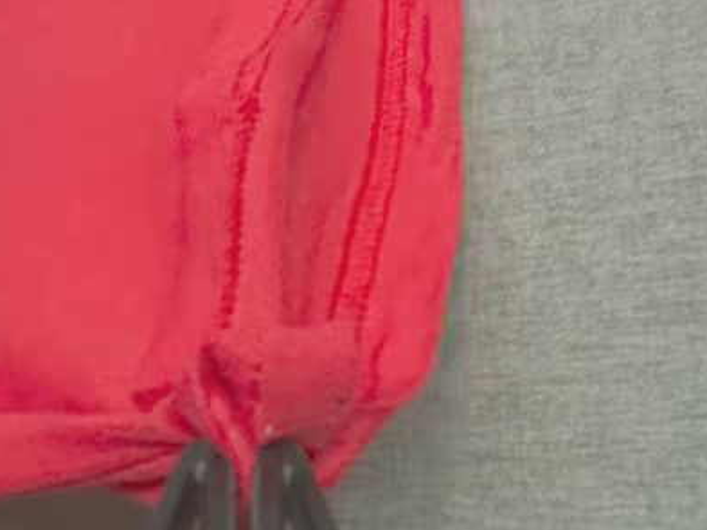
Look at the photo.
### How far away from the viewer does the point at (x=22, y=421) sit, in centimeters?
14.1 cm

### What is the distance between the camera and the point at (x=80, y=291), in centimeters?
15.6 cm

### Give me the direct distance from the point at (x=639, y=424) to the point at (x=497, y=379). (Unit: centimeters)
2.2 cm

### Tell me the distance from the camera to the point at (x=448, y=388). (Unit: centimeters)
15.1 cm

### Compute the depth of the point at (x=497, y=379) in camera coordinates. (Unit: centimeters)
15.0 cm

